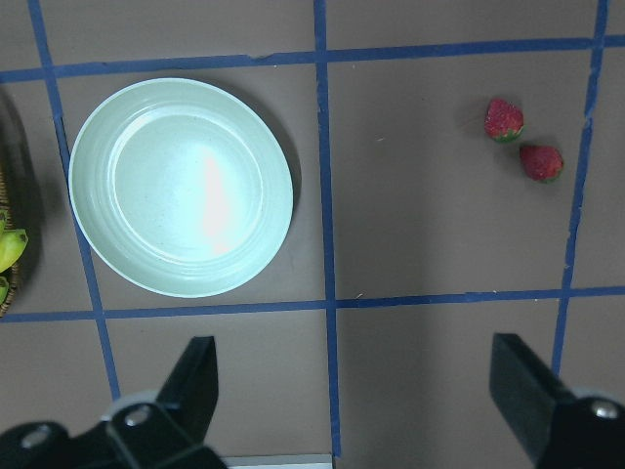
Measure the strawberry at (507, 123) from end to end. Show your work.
Physical size ≈ 3.3 cm
Opposite edges: (486, 113), (521, 131)
Apparent size = √((521 − 486)² + (131 − 113)²) = 39 px
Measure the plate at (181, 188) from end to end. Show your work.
Physical size ≈ 19.8 cm
Opposite edges: (98, 106), (261, 269)
Apparent size = √((261 − 98)² + (269 − 106)²) = 231 px
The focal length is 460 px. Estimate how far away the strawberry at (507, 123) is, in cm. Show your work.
Distance = focal length × physical size / apparent size = 460 × 3.3 / 39 = 38.9 cm
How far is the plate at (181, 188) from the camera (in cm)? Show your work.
Distance = focal length × physical size / apparent size = 460 × 19.8 / 231 = 39.4 cm
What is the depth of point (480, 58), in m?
0.40
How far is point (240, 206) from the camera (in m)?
0.43
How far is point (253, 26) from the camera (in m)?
0.39
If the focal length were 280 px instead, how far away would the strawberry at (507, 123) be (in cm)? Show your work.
Distance = focal length × physical size / apparent size = 280 × 3.3 / 39 = 23.7 cm
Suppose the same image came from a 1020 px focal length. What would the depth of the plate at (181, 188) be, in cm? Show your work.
Distance = focal length × physical size / apparent size = 1020 × 19.8 / 231 = 87.4 cm
